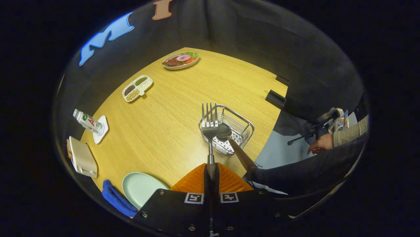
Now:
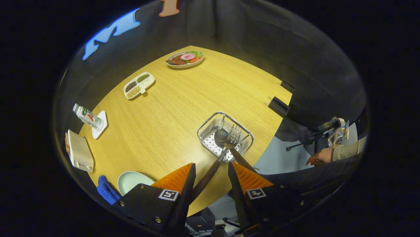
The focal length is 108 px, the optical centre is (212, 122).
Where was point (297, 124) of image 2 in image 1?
[296, 118]
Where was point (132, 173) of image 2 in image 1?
[136, 174]
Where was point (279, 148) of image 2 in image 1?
[280, 142]
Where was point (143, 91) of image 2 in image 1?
[142, 93]
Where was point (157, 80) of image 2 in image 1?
[155, 82]
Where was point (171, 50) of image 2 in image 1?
[166, 52]
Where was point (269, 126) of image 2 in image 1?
[268, 118]
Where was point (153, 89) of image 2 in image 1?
[151, 90]
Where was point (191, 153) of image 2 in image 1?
[194, 149]
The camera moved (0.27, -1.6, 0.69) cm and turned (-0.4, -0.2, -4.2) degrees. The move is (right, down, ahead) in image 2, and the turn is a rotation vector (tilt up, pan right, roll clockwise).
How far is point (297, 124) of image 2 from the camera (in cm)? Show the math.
In image 1: (296, 118)
Lens distortion: too large to triangulate
Depth by eye ≈ 107.5 cm
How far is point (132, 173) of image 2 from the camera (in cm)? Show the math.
In image 1: (136, 174)
Lens distortion: too large to triangulate
Depth by eye ≈ 19.9 cm
